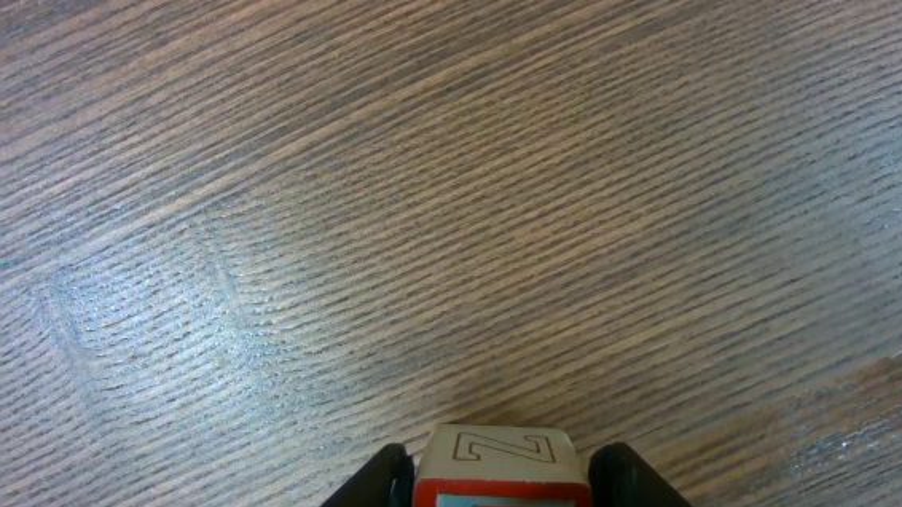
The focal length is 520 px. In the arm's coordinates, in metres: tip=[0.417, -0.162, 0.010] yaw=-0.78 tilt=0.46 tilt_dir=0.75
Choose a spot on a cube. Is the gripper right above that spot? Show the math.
Cube: pixel (501, 487)
Going straight down, the gripper lands at: (506, 471)
Error right in the image ≈ -0.001 m
Error up in the image ≈ 0.002 m
Image right, in the arm's axes = (cos(yaw), sin(yaw)) = (cos(-0.78), sin(-0.78)) = (0.711, -0.703)
Image up, in the arm's axes = (-sin(yaw), cos(yaw)) = (0.703, 0.711)
Move = error right × image right + error up × image up = -0.001 × (0.711, -0.703) + 0.002 × (0.703, 0.711) = (0.001, 0.002) m
Target = tip + move = (0.417, -0.162) + (0.001, 0.002) = (0.418, -0.160) m
Length of the move = √(0.001² + 0.002²) = 0.002 m
Lined up (within 0.02 m)? 0.002 < 0.02, so yes
